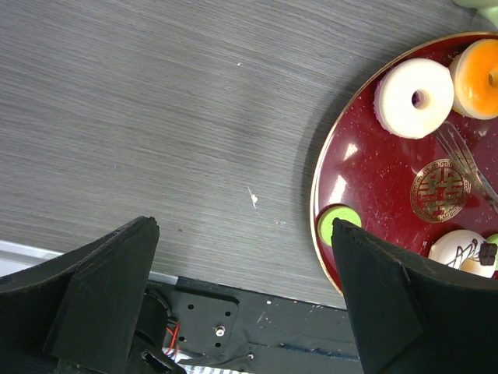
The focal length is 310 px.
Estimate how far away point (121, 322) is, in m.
0.108
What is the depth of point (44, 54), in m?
0.253
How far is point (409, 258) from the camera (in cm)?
9.3
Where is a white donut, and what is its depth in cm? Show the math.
Pixel: (424, 78)
Opposite edges: (414, 58), (414, 138)
Apparent span = 138 - 58 = 80 px
Real span ≈ 6.8 cm
Depth = focal length * real span / apparent span = 310 * 6.8 / 80 = 26.4 cm
